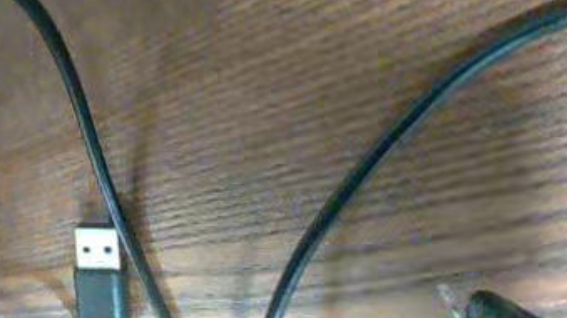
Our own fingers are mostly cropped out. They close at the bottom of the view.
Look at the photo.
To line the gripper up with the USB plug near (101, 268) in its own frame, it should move 3.2 centimetres left and 3.3 centimetres down.
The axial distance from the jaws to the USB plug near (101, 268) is 5.1 centimetres.
